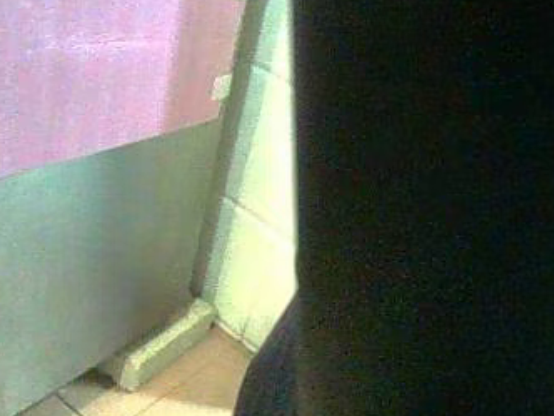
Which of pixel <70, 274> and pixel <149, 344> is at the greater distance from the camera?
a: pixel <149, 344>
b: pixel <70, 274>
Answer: a: pixel <149, 344>
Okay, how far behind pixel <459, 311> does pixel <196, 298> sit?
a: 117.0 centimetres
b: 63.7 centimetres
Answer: a: 117.0 centimetres
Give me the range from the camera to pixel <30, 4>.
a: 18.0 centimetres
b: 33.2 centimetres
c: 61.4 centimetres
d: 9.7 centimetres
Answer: c: 61.4 centimetres
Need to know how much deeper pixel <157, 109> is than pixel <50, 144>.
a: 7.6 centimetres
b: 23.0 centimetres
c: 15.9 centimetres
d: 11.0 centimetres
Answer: d: 11.0 centimetres
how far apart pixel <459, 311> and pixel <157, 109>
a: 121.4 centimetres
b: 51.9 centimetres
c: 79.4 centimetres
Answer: c: 79.4 centimetres
